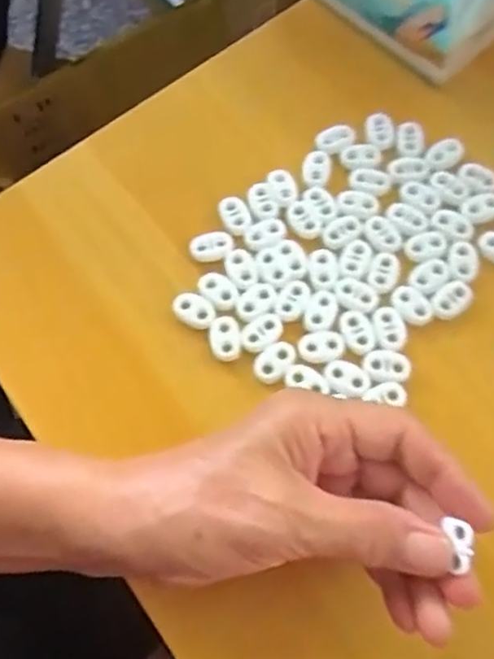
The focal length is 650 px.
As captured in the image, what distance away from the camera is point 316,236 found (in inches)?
13.37

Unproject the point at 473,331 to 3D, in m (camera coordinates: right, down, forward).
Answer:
(0.112, 0.001, 0.320)

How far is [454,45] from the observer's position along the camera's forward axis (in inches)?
13.25

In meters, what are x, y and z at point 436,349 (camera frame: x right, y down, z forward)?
(0.093, 0.009, 0.320)

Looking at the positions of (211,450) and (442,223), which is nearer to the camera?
(211,450)

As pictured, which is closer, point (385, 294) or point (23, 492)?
point (23, 492)

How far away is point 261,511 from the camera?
23.6cm

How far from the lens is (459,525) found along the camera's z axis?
0.795 ft

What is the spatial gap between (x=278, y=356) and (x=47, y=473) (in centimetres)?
11.9

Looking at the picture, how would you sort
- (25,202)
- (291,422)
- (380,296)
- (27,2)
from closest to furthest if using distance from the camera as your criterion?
(291,422)
(380,296)
(25,202)
(27,2)

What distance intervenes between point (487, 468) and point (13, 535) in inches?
8.26

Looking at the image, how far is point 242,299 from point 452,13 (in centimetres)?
18.4

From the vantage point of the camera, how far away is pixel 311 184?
34.7 cm

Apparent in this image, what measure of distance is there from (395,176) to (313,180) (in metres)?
0.04

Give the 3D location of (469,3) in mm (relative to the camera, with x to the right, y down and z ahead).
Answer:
(113, -166, 317)

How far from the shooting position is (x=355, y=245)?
33.5 centimetres

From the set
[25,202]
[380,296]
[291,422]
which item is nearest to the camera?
[291,422]

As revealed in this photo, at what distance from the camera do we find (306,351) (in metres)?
0.32

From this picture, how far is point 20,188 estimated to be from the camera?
361mm

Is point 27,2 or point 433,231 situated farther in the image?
point 27,2

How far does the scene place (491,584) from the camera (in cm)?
29.2

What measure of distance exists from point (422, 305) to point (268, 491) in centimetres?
13.7

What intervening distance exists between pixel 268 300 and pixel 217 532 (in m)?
0.13
